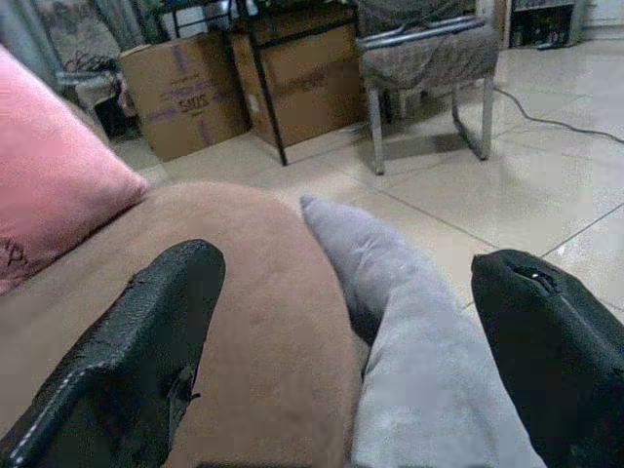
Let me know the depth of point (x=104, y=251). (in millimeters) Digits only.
496

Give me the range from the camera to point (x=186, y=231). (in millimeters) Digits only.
503

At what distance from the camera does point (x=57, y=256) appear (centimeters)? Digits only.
54.7

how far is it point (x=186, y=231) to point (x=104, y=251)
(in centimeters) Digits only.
10.3

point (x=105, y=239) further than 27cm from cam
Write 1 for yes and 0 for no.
1

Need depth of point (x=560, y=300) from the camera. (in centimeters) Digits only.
7.2

